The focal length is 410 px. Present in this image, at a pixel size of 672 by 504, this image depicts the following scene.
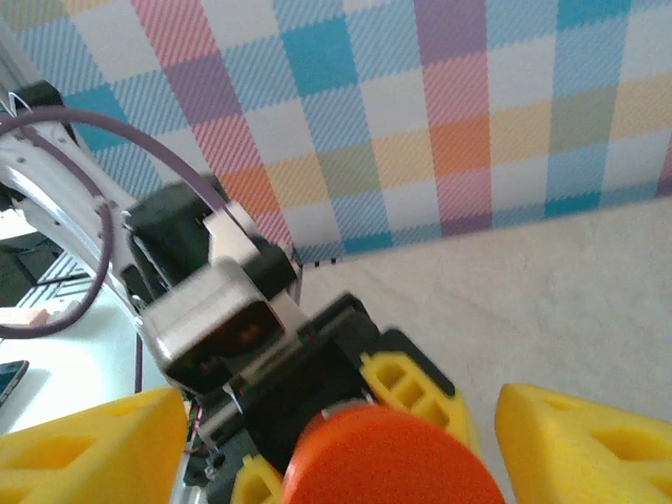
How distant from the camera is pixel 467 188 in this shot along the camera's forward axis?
672 millimetres

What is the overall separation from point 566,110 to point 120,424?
0.68m

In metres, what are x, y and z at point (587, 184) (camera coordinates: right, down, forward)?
(0.416, -0.112, 0.665)

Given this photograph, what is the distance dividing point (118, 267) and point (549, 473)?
30.4cm

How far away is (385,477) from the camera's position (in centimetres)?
7.8

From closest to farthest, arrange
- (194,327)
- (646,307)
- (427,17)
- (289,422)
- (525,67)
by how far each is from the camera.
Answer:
(194,327) < (289,422) < (646,307) < (427,17) < (525,67)

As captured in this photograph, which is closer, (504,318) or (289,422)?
(289,422)

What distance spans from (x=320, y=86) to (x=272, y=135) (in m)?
0.10

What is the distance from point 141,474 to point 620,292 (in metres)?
0.56

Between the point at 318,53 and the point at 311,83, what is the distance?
0.136 ft

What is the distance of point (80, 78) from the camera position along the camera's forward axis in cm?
57.6

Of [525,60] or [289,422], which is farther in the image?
[525,60]

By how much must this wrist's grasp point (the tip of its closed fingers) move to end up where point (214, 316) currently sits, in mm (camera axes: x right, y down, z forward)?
(-39, -15, 39)

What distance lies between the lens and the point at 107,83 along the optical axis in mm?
580

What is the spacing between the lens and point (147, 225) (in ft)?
0.68

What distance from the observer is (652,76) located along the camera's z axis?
1.839 feet

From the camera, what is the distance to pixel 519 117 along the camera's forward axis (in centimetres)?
59.8

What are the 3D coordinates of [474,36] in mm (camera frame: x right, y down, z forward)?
(186, -283, 533)

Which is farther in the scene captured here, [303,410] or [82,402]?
[82,402]

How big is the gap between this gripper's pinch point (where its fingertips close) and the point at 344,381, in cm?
8.3

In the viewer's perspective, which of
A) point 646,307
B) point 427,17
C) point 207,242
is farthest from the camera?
point 427,17

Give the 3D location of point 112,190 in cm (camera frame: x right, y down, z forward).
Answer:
(-17.3, -5.0, 32.5)

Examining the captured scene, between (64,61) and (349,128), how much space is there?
40.6 cm

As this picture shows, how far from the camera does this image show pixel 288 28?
53.2 centimetres

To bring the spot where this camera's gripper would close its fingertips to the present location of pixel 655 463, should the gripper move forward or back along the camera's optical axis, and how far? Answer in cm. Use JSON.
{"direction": "back", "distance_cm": 3.3}

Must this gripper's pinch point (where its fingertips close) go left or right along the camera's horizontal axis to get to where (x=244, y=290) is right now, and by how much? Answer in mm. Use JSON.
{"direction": "left", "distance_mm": 30}

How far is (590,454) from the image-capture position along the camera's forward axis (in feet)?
0.20
